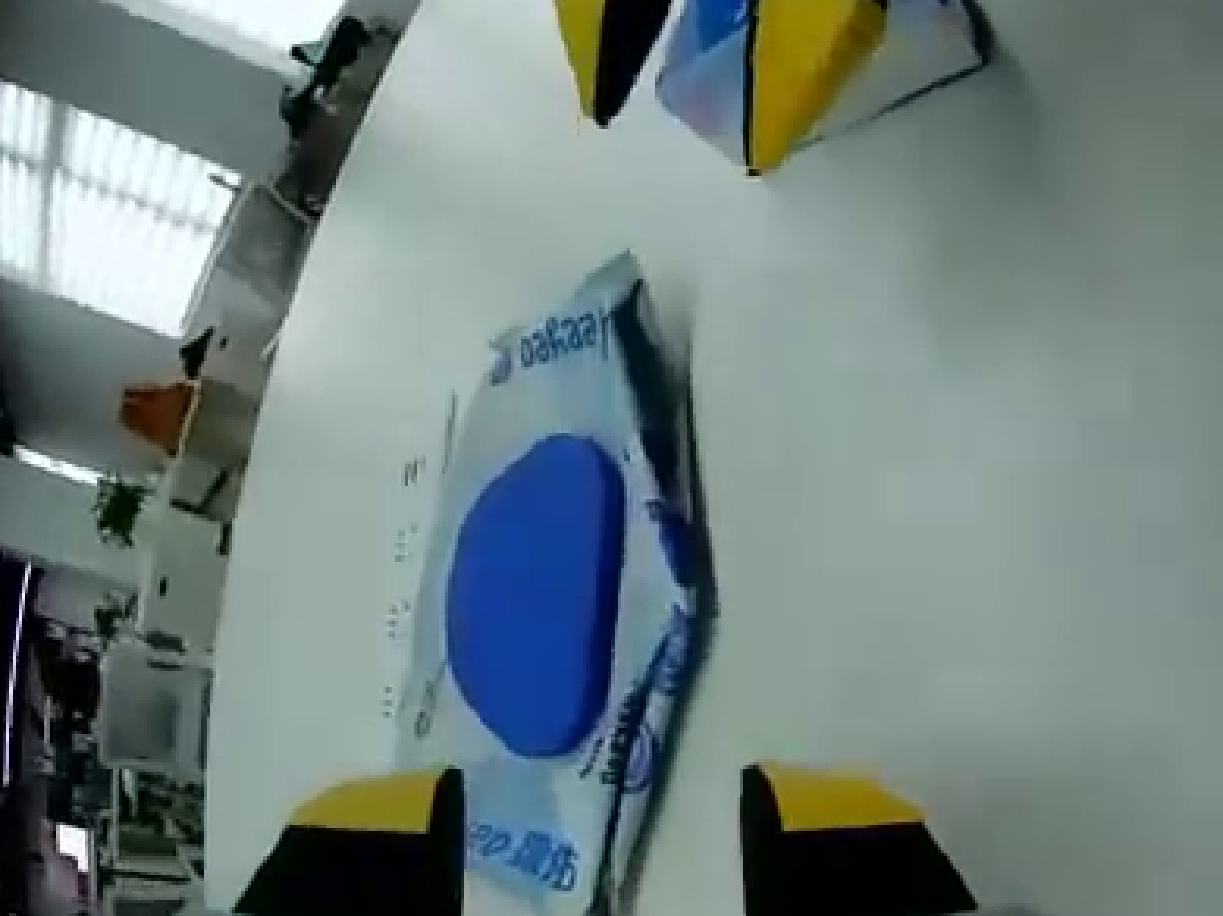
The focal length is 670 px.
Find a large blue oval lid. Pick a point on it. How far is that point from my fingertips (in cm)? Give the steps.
Where the fingertips would meet: pixel (607, 718), depth ≈ 12.4 cm
Large blue oval lid: pixel (528, 613), depth ≈ 21.9 cm
Ahead = object depth - fingertip depth = 21.9 - 12.4 = 9.5 cm
Right of the fingertips ≈ -2.8 cm
Down from the fingertips ≈ 0.1 cm
Total distance = √(ahead² + right² + down²) = √(9.5² + (-2.8)² + 0.1²) = 9.9 cm
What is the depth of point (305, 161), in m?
2.356
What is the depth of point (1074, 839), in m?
0.094
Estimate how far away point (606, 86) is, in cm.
15.2
